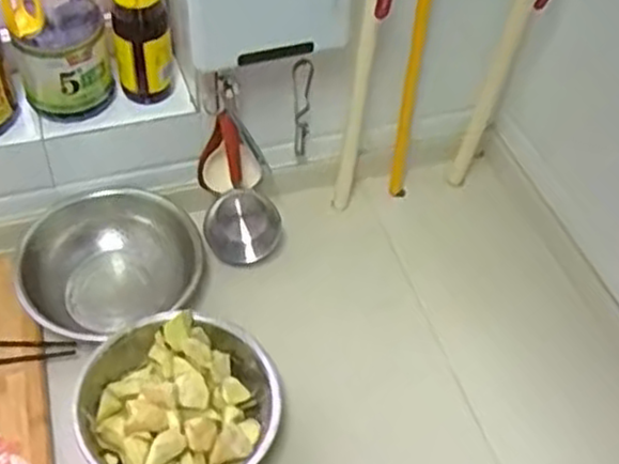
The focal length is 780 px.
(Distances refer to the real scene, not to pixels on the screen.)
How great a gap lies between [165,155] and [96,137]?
90 mm

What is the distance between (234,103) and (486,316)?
1.658 ft

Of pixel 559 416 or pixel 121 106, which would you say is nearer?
pixel 121 106

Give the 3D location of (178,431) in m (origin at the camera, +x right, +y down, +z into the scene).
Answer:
(-0.138, 0.208, 0.812)

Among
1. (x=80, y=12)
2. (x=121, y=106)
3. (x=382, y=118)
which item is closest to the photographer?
(x=80, y=12)

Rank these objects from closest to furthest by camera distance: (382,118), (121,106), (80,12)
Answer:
(80,12) → (121,106) → (382,118)

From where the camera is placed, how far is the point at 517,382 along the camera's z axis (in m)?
1.15

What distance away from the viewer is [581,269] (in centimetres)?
113.0

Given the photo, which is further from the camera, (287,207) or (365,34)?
(287,207)

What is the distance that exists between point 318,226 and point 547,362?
0.37m

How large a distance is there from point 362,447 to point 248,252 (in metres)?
0.35

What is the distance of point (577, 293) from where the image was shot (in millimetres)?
1133

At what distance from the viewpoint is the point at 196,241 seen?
0.95m

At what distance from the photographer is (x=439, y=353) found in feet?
3.85

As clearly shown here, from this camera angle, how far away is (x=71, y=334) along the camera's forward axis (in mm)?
901

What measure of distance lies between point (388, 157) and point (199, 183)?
0.27 m

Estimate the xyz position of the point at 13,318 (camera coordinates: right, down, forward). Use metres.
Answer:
(-0.355, 0.103, 0.911)

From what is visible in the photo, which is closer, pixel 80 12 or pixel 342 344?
pixel 80 12

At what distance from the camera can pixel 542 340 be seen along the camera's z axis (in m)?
1.15

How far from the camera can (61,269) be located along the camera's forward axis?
96.7 centimetres

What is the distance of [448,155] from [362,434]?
1.376 ft

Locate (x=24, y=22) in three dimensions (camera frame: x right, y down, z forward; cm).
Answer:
(-32.7, -24.0, 86.5)

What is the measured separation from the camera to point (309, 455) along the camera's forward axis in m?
1.15
